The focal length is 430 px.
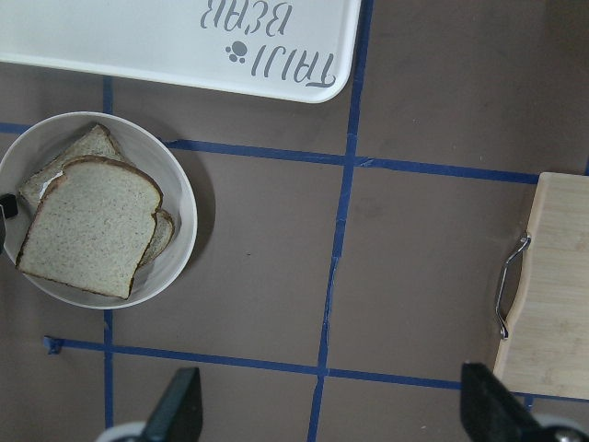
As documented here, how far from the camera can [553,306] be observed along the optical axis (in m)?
0.438

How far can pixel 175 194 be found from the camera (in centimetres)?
43.5

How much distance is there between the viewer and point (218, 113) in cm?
42.2

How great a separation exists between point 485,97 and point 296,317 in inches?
11.56

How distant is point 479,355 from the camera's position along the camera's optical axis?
18.54 inches

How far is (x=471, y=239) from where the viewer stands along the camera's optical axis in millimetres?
441

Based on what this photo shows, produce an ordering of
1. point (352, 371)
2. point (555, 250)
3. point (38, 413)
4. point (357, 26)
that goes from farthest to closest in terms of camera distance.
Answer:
point (38, 413)
point (352, 371)
point (555, 250)
point (357, 26)

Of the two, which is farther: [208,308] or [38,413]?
[38,413]

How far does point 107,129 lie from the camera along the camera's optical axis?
40.8cm

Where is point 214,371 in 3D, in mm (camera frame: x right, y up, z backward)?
(-93, -172, -489)

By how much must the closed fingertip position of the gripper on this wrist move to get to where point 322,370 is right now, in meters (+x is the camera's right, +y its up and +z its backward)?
(0.018, -0.111, -0.323)

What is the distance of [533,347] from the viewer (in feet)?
1.476

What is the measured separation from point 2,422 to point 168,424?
0.557 metres

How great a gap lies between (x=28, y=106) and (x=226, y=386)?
0.365 meters

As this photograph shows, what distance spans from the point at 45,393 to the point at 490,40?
2.024 ft

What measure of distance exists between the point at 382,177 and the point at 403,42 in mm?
127

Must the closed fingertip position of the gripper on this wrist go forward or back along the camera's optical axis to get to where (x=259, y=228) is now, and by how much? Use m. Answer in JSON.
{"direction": "forward", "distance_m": 0.288}

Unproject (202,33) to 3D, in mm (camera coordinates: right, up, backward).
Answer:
(-89, 176, -402)

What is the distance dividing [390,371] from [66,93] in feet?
1.472

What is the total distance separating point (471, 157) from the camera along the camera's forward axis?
16.60 inches

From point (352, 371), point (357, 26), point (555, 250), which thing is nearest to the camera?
point (357, 26)

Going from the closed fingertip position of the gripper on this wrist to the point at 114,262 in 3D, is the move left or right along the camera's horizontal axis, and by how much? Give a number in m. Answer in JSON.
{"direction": "left", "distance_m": 0.188}

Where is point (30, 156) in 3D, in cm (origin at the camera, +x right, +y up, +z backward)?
(-25.5, 6.3, -41.0)

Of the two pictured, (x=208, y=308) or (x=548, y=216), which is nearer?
(x=548, y=216)

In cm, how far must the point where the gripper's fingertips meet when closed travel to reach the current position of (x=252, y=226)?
29.8

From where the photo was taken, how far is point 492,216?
0.434 metres
